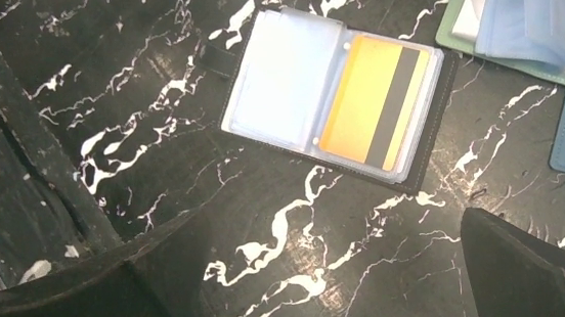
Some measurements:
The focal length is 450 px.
* **the card holder at [339, 89] longest visible dimension (cm):** 15.0
* **required jaw opening for the yellow-orange card (cm):** 5.4
* **the card holder at [339, 89] aperture needed (cm):** 9.8
* **longest extent of the yellow-orange card (cm):** 8.8
